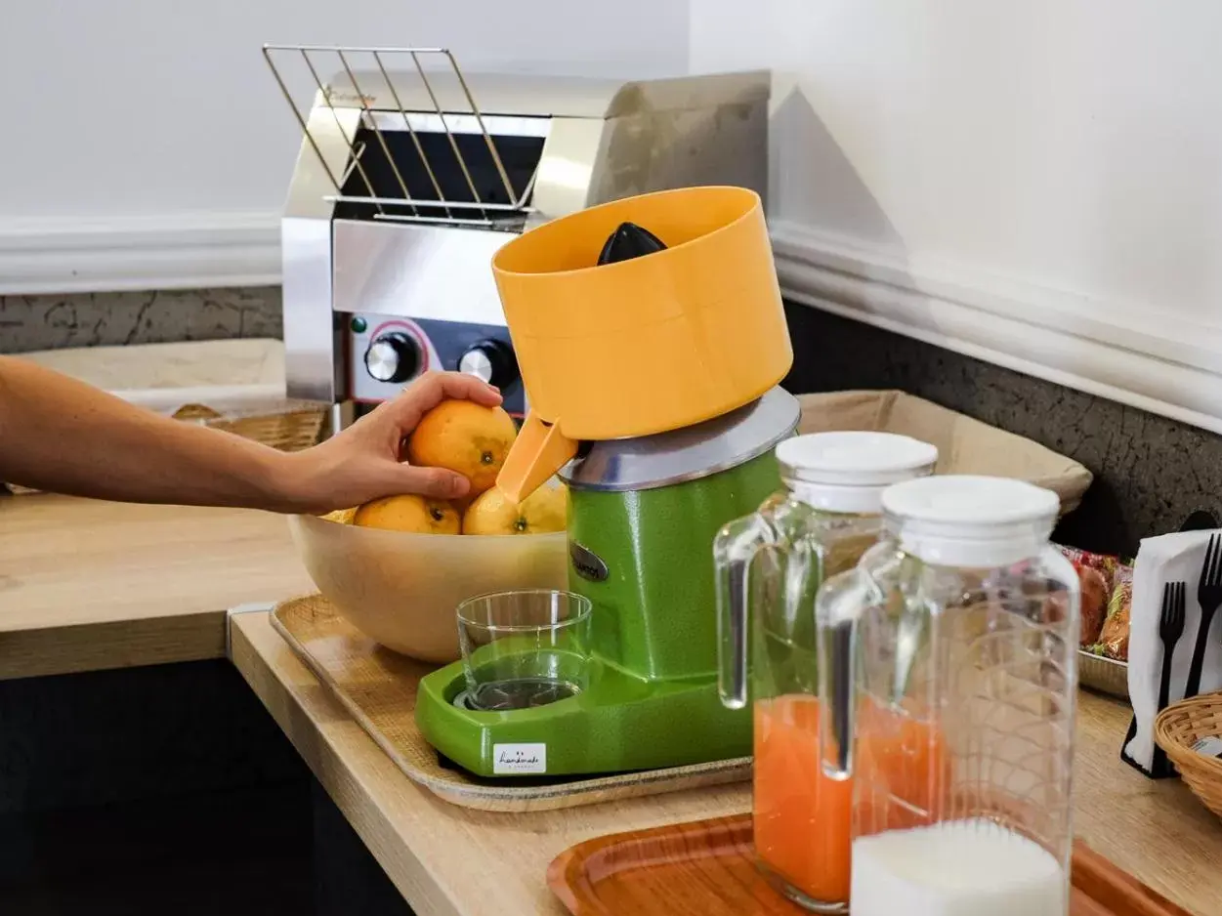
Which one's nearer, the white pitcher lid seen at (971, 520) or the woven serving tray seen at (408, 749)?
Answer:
the white pitcher lid
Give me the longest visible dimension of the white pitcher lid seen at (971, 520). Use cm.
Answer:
8.6 centimeters
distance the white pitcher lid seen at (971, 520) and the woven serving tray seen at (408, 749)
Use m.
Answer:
0.517 meters
